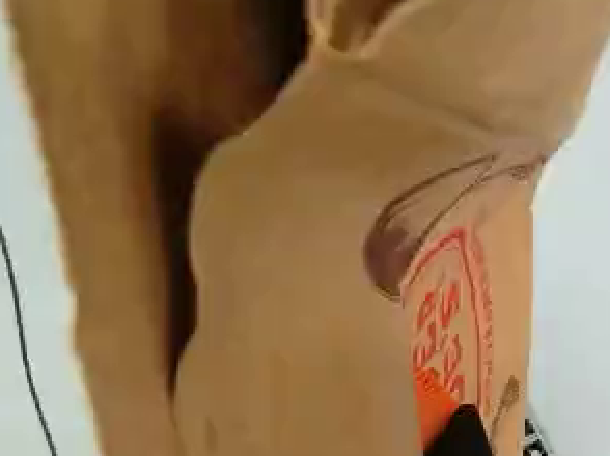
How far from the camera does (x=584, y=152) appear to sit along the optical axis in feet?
4.016

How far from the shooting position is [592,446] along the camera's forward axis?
125.0 cm

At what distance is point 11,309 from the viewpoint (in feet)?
5.263

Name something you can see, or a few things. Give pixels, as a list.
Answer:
- crumpled bag [312, 241]

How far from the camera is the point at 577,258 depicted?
1.242 metres

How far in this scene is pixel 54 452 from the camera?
1611 millimetres

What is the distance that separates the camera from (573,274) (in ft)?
4.089
